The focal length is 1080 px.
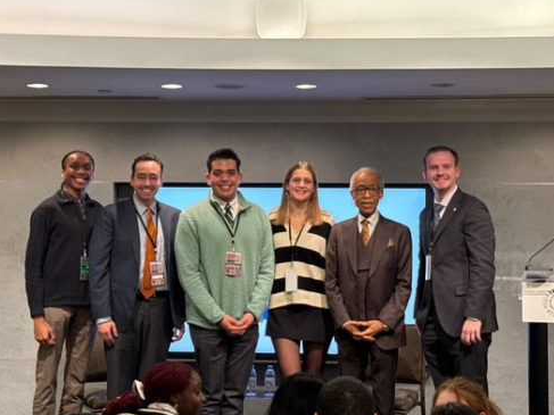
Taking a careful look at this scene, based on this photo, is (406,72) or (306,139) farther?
(306,139)

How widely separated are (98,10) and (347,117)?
2.18 meters

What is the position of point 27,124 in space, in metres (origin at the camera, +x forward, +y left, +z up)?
(8.17, 1.89, 0.63)

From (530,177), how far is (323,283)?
2.62 m

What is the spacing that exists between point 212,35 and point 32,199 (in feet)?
7.08

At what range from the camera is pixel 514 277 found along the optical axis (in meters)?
8.09

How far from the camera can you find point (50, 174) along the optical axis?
8168 mm

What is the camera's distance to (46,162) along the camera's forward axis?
817cm

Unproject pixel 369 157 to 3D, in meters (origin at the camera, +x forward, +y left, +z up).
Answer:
(8.17, -0.70, 0.38)

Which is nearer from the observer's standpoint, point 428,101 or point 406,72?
point 406,72

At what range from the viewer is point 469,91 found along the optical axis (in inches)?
297

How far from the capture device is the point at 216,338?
599 cm

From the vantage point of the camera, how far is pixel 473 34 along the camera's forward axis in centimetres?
686

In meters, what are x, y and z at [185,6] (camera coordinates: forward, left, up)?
(6.93, 0.59, 1.30)

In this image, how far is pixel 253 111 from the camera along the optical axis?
321 inches

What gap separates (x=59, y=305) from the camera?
6299mm

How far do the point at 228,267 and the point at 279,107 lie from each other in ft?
7.93

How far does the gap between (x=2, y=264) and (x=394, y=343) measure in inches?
137

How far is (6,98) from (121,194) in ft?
3.65

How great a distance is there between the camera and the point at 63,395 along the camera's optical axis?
6391mm
